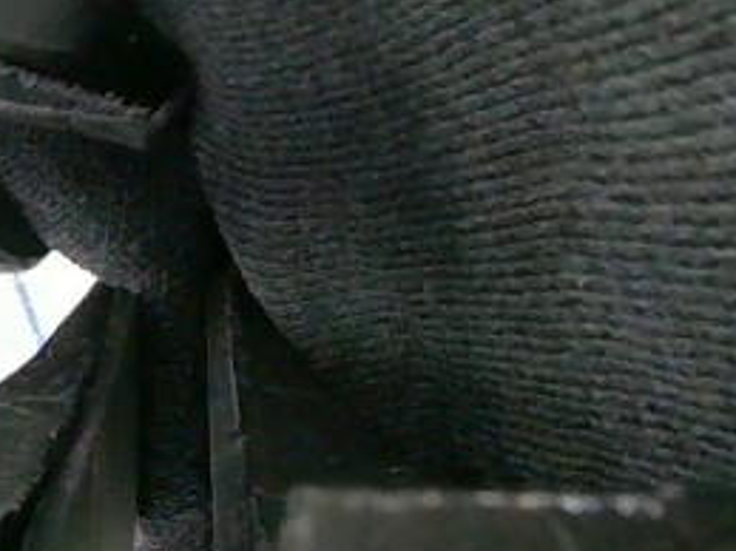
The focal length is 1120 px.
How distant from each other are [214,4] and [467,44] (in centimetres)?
3.7

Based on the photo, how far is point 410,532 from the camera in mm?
39

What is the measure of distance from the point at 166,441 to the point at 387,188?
0.177 feet

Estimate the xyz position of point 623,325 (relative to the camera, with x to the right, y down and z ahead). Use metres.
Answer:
(0.017, 0.003, 0.080)

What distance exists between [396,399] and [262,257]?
0.023m

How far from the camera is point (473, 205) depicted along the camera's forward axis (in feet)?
0.296

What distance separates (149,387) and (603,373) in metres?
0.068

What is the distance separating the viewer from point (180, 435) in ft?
0.450

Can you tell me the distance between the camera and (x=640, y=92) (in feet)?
0.230

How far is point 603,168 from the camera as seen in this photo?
7.6 cm

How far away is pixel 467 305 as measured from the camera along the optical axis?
96 millimetres

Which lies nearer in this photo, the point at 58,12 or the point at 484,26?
the point at 484,26

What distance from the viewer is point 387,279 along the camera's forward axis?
10.6 centimetres

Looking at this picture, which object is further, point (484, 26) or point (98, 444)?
point (98, 444)

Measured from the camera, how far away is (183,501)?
0.463ft

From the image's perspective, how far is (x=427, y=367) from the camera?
10.4 cm

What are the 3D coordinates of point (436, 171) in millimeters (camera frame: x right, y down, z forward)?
(5, -9, 93)

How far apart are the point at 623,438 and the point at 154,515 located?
0.075 meters

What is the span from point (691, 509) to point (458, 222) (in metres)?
0.058

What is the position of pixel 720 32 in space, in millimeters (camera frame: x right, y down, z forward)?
(19, -14, 64)
